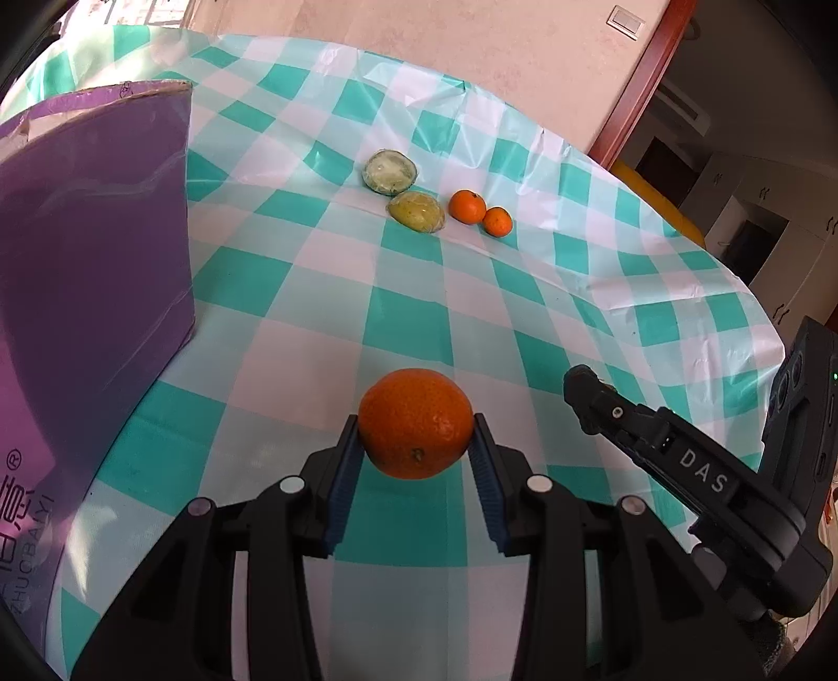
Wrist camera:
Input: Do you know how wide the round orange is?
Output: 41 mm
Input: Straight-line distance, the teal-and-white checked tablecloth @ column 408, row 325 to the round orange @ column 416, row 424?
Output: 109 mm
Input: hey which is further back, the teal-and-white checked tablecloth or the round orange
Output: the teal-and-white checked tablecloth
